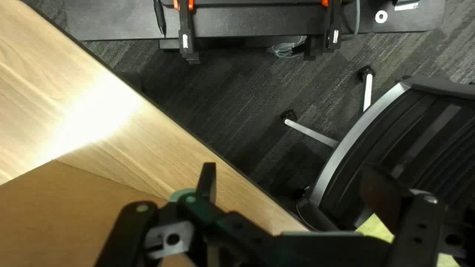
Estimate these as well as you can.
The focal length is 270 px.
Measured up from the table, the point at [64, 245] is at 201 millimeters.
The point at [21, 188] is 116 millimeters above the table.
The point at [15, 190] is 124 millimeters above the table.
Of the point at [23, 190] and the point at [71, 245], the point at [71, 245] is higher.
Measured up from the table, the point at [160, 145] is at 0 millimeters.
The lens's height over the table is 513 millimeters.
